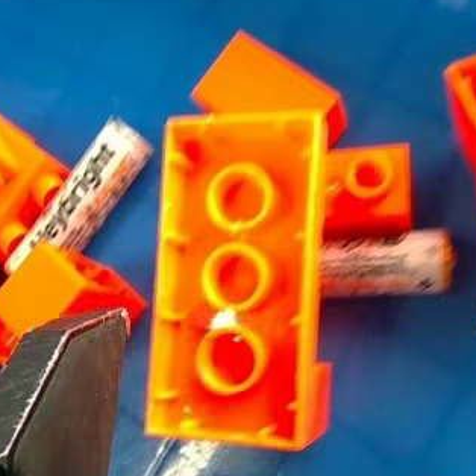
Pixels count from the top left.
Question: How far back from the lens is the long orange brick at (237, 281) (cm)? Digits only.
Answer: 12.2

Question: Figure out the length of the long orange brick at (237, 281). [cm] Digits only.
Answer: 6.5

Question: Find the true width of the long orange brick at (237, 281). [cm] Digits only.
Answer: 3.3

